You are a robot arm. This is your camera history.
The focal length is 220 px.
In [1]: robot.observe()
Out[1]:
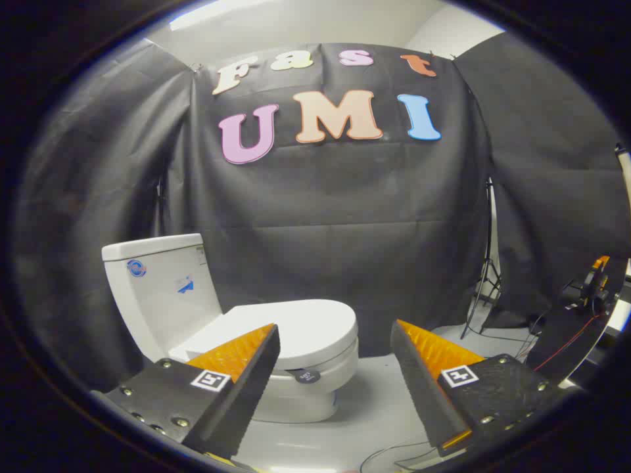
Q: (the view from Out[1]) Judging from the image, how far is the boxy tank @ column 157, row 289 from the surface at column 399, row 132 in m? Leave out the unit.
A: 1.055
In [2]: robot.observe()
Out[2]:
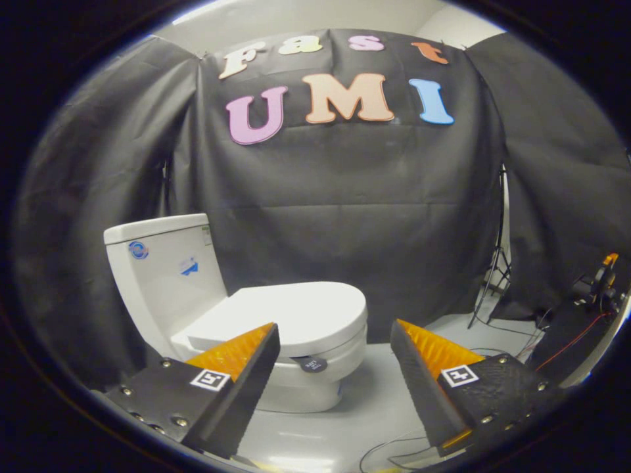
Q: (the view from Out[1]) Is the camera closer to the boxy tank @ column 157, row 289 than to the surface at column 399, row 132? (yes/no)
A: yes
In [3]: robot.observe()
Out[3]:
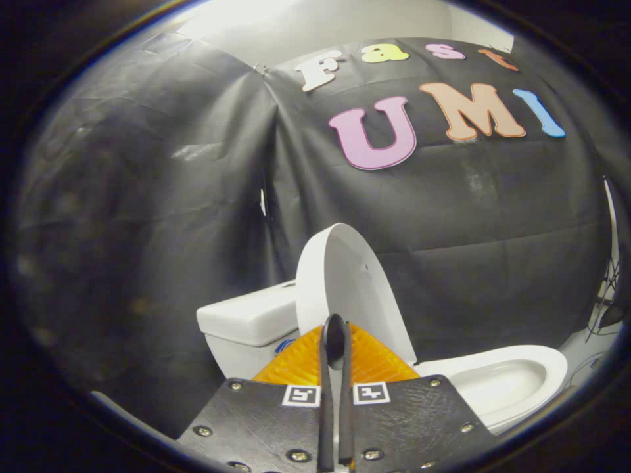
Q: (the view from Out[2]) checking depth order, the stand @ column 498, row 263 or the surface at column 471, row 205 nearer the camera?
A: surface at column 471, row 205
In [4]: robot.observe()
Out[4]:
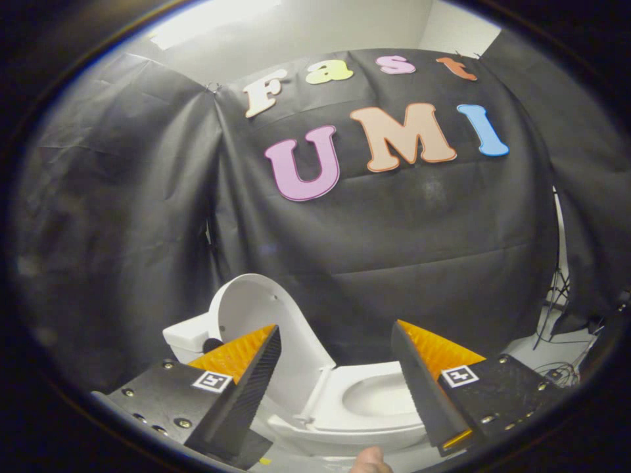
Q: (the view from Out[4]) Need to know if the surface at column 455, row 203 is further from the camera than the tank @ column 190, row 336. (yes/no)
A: yes
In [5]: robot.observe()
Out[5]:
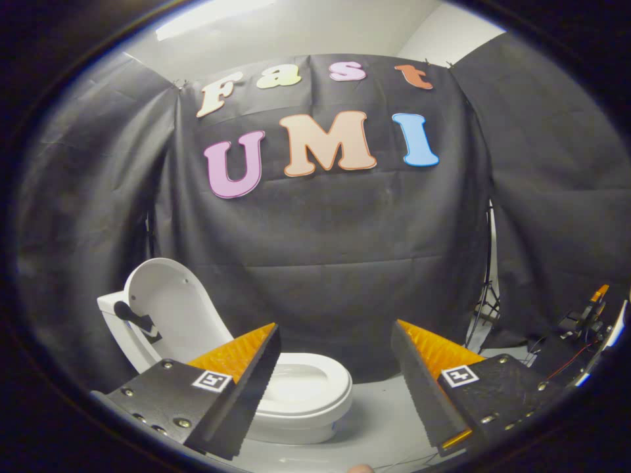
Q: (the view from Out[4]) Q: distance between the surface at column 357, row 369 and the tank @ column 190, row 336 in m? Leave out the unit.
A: 0.468
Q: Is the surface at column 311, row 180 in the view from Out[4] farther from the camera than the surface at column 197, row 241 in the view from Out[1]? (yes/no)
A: yes
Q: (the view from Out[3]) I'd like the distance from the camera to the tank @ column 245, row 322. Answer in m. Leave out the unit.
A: 0.175
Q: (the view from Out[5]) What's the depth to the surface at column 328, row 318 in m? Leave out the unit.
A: 0.797
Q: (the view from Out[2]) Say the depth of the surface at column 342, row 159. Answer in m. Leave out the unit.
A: 0.771
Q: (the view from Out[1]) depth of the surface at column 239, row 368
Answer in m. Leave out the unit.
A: 0.083
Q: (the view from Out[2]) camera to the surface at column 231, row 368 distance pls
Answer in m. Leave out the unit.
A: 0.082
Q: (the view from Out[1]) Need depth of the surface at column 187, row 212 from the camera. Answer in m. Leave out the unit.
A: 0.891
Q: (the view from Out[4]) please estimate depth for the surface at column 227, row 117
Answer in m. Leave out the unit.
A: 0.898
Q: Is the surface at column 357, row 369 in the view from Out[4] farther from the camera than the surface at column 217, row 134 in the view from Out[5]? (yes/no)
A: no
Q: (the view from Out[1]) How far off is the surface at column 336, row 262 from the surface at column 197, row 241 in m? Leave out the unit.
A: 0.525
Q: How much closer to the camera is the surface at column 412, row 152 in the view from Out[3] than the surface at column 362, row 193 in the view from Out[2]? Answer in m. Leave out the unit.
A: 0.151
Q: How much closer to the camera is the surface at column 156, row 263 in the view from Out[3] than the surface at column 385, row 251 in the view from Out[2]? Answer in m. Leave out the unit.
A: 0.356
